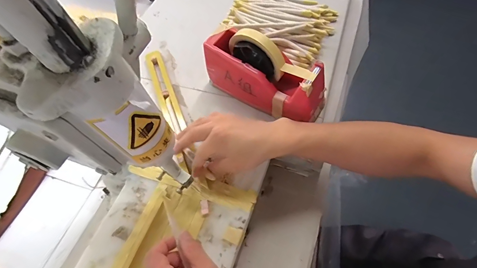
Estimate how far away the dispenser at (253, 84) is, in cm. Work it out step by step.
Edge pixels: (203, 44), (324, 104)
Real span ≈ 21.5 cm
Span in the image = √((324 − 203)² + (104 − 44)²) = 135 px
Focal length ≈ 280 px
Depth = focal length × real span / span in the image = 280 × 21.5 / 135 = 44.6 cm
